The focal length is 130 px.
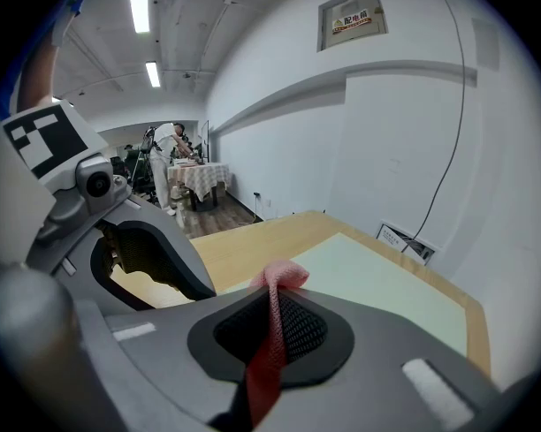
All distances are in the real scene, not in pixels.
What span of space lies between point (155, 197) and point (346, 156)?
333.7 cm

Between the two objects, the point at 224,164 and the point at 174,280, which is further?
the point at 224,164

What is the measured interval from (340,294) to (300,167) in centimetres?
110.1

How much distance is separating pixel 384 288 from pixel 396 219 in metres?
0.60

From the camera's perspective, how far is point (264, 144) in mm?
1429

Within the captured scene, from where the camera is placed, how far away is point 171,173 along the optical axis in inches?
65.99

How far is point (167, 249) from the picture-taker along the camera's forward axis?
0.09 m

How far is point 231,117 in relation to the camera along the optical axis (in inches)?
69.53

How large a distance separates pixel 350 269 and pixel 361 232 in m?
0.26

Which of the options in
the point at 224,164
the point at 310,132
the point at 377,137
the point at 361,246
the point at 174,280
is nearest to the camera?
the point at 174,280

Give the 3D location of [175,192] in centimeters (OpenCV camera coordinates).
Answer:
(-232.5, -58.9, 286.9)

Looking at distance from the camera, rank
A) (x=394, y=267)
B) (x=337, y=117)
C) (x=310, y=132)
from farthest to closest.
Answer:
1. (x=310, y=132)
2. (x=337, y=117)
3. (x=394, y=267)

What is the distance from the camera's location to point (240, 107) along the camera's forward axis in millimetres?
1475

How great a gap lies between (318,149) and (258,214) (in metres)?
1.23

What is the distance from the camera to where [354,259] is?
0.16m

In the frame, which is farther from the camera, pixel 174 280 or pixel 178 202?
pixel 178 202

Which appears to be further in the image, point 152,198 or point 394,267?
point 152,198

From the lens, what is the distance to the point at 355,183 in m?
0.64

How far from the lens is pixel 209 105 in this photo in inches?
115.35

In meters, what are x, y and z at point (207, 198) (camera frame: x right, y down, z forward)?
(-1.321, -0.371, 2.642)

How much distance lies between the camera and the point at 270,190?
151.8 cm

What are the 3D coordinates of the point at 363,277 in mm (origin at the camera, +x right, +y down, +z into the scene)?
(111, 74, 131)

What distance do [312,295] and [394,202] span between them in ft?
2.27
